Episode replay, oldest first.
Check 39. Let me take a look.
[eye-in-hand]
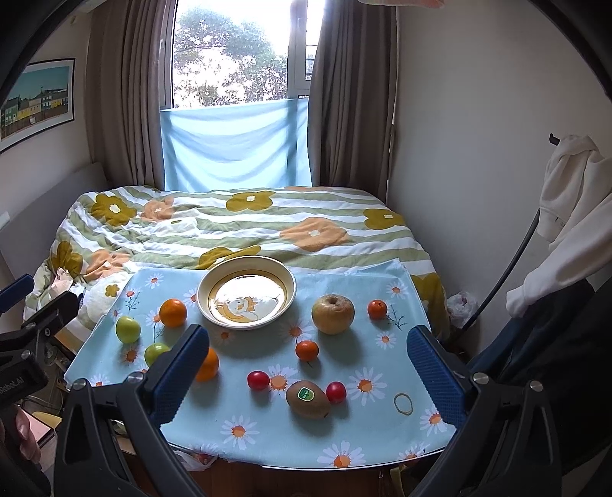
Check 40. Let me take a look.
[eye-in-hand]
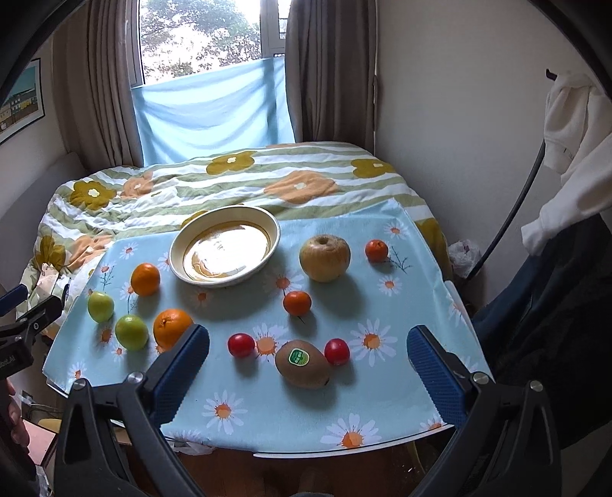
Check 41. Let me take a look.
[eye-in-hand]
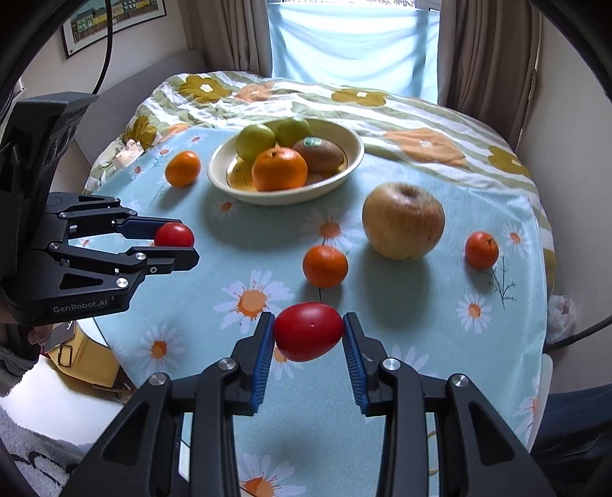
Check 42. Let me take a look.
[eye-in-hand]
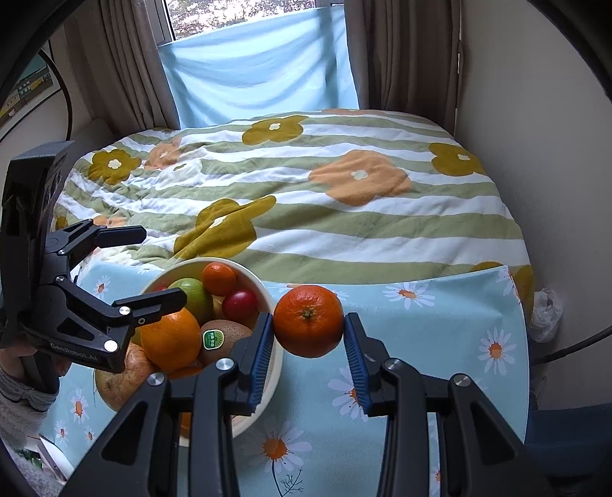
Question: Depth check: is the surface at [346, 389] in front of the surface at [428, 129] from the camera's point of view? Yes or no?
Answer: Yes

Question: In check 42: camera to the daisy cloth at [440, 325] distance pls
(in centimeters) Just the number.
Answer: 20.6

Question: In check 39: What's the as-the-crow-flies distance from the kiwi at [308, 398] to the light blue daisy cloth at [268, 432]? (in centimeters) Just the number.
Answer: 7.8

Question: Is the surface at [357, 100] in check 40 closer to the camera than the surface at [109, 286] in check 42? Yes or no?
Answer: No

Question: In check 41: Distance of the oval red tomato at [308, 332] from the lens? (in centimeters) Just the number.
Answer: 10.0

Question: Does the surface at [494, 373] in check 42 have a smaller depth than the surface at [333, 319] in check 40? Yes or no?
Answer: Yes

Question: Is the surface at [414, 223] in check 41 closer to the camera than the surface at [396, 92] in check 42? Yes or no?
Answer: Yes

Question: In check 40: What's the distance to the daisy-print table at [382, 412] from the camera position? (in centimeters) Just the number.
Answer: 21.2

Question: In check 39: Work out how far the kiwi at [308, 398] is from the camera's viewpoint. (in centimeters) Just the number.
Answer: 27.2

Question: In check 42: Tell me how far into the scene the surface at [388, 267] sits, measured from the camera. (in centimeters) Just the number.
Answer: 45.6

